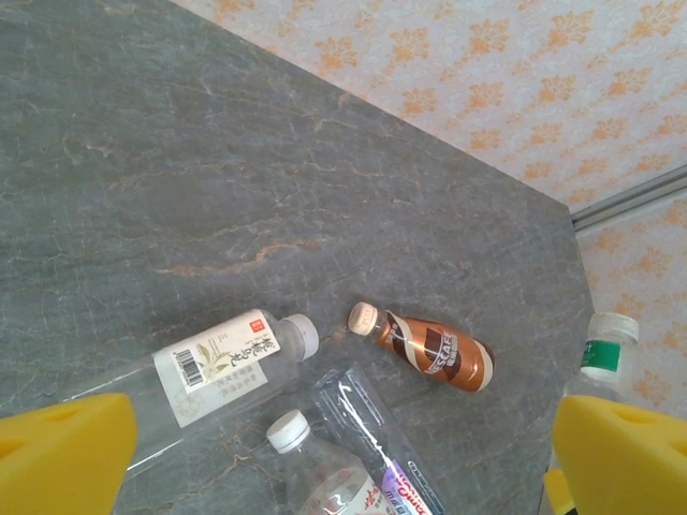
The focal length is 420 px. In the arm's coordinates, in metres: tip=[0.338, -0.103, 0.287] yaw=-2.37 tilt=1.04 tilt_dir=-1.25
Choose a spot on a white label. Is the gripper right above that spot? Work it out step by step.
White label: pixel (216, 359)
Spot straight below the gripper: (119, 445)
Gap right in the image ≈ 0.046 m
Gap up in the image ≈ 0.056 m
Image right, in the arm's axes = (cos(yaw), sin(yaw)) = (cos(-2.37), sin(-2.37)) = (-0.717, -0.697)
Image up, in the arm's axes = (-sin(yaw), cos(yaw)) = (0.697, -0.717)
Move = gap right × image right + gap up × image up = 0.046 × (-0.717, -0.697) + 0.056 × (0.697, -0.717) = (0.006, -0.072) m
Target = tip + move = (0.338, -0.103) + (0.006, -0.072) = (0.344, -0.175) m
Distance to move = √(0.006² + (-0.072)²) = 0.072 m
Lined up (within 0.02 m)? 0.072 ≥ 0.02, so no
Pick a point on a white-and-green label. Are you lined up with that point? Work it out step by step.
White-and-green label: pixel (607, 355)
Spot straight below the gripper: (119, 445)
Gap right in the image ≈ 0.370 m
Gap up in the image ≈ 0.074 m
Image right, in the arm's axes = (cos(yaw), sin(yaw)) = (cos(-2.37), sin(-2.37)) = (-0.717, -0.697)
Image up, in the arm's axes = (-sin(yaw), cos(yaw)) = (0.697, -0.717)
Move = gap right × image right + gap up × image up = 0.370 × (-0.717, -0.697) + 0.074 × (0.697, -0.717) = (-0.214, -0.311) m
Target = tip + move = (0.338, -0.103) + (-0.214, -0.311) = (0.124, -0.414) m
Distance to move = √((-0.214)² + (-0.311)²) = 0.378 m
Lined up (within 0.02 m)? 0.378 ≥ 0.02, so no
